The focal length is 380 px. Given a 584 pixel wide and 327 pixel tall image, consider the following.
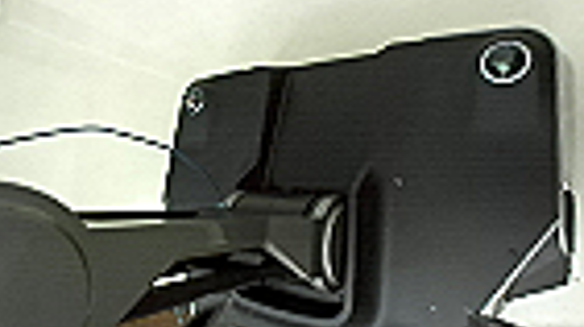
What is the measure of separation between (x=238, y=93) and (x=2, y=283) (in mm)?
553

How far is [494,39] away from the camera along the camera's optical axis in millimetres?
469

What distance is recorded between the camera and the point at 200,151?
722 millimetres

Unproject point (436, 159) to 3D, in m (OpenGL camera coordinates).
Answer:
(0.187, 0.006, -0.484)

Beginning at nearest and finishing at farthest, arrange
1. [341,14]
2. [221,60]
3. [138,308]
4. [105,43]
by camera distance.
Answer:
[138,308], [341,14], [221,60], [105,43]

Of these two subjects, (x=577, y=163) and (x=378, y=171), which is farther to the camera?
(x=577, y=163)

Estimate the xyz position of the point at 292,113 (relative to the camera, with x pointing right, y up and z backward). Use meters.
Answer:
(0.000, 0.090, -0.674)

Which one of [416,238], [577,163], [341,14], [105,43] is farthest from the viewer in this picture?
[105,43]

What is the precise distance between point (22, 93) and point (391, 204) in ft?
6.41

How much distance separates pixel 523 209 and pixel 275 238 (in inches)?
11.27

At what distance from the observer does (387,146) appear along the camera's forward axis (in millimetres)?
515

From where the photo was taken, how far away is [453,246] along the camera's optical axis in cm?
45.5

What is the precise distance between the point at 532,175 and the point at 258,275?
33.1 cm

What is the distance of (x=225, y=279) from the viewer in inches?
14.63

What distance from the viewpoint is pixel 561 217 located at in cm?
41.0

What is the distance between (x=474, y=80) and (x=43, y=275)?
48.8 cm

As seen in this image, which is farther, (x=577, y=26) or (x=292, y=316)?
(x=577, y=26)

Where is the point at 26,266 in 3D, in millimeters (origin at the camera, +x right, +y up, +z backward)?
(-136, -53, -192)

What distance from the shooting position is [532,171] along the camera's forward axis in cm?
43.3

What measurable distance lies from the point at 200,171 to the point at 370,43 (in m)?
0.49

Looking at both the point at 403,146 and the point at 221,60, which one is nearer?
the point at 403,146

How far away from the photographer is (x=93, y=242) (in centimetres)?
22.8

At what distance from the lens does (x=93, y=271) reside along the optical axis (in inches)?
8.95
